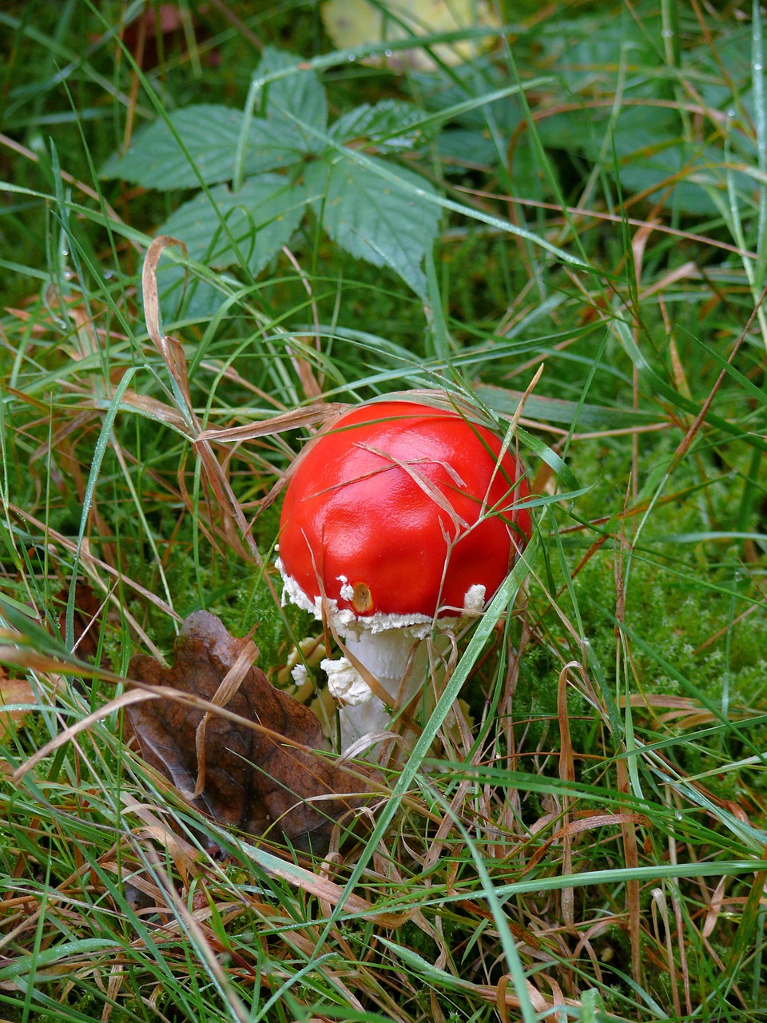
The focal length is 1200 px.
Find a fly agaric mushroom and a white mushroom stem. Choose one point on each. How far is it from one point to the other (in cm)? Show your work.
Fly agaric mushroom: pixel (397, 536), depth ≈ 28.2 cm
White mushroom stem: pixel (384, 671), depth ≈ 31.8 cm
Gap across the image ≈ 3.7 cm
Depth gap = 31.8 - 28.2 = 3.6 cm
Straight-line distance = √(gap across the image² + depth gap²) = √(3.7² + 3.6²) = 5.2 cm
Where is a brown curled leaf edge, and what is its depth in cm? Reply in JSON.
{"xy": [243, 752], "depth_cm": 31.6}
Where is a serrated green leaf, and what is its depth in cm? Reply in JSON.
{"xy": [204, 149], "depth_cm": 41.9}
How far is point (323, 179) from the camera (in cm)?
40.0
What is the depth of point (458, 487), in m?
0.287
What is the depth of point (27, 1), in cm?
53.5
